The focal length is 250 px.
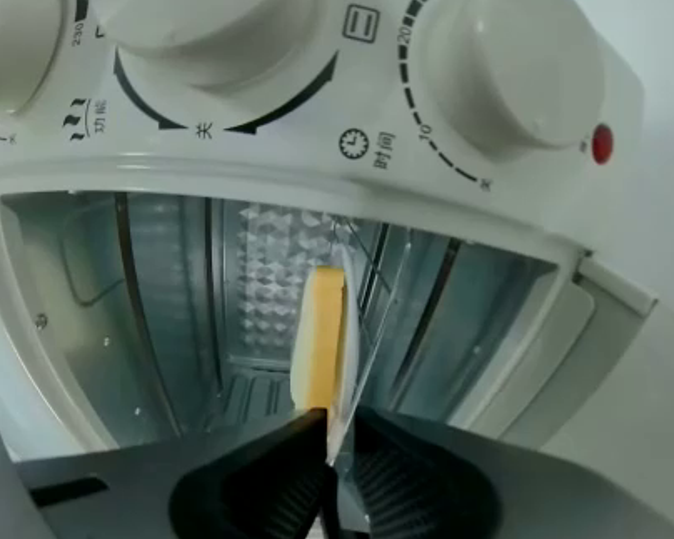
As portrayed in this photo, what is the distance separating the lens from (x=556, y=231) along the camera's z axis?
0.09 m

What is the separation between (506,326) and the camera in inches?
4.61

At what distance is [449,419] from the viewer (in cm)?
14.6

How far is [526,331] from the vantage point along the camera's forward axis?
0.11 m

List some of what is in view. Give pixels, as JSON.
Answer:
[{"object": "microwave", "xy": [299, 144]}, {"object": "red lamp", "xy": [601, 147]}]

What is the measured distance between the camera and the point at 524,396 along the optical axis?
0.12 metres

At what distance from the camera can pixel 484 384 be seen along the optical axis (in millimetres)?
128

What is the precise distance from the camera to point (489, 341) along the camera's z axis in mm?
126
